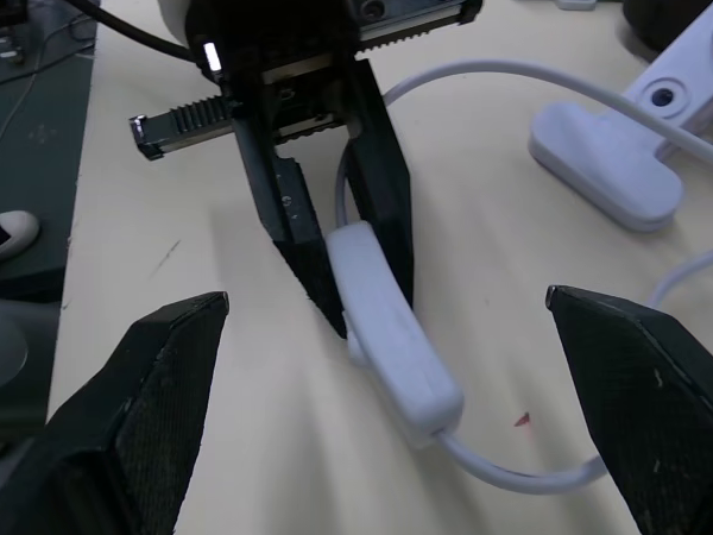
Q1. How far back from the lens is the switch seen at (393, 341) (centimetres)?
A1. 10.4

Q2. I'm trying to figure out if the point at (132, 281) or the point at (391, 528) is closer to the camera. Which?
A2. point at (391, 528)

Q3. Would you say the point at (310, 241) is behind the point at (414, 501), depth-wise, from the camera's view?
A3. no

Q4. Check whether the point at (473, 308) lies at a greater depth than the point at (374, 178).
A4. yes

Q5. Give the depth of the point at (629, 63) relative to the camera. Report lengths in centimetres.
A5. 24.6

